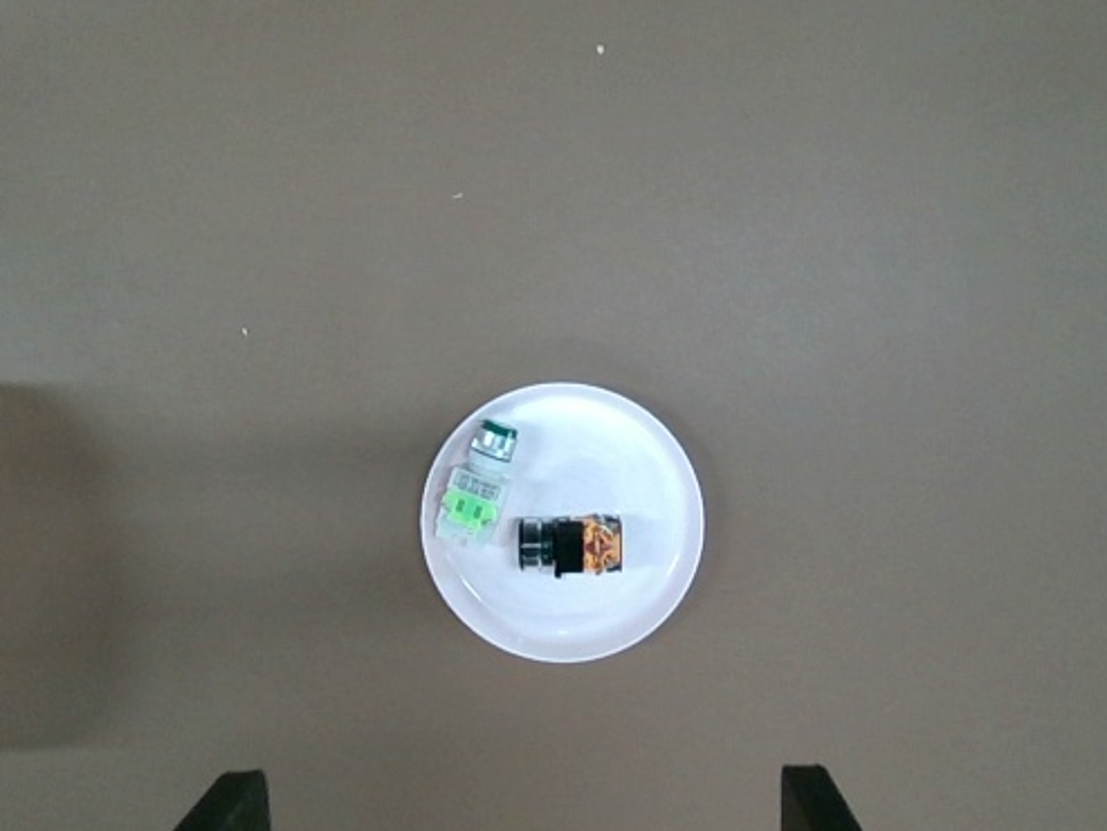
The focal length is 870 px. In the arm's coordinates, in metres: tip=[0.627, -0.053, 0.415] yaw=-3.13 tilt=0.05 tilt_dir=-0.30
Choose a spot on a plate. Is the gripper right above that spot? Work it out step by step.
Plate: pixel (593, 454)
Going straight down, the gripper lands at: (591, 495)
Error right in the picture ≈ 0.002 m
Error up in the picture ≈ 0.027 m
Picture right, in the arm's axes = (cos(yaw), sin(yaw)) = (cos(-3.13), sin(-3.13)) = (-1.000, -0.012)
Picture up, in the arm's axes = (-sin(yaw), cos(yaw)) = (0.012, -1.000)
Move = error right × picture right + error up × picture up = 0.002 × (-1.000, -0.012) + 0.027 × (0.012, -1.000) = (-0.002, -0.027) m
Target = tip + move = (0.627, -0.053) + (-0.002, -0.027) = (0.625, -0.080) m
Distance to move = √((-0.002)² + (-0.027)²) = 0.027 m
Lined up (within 0.02 m)? 0.027 ≥ 0.02, so no
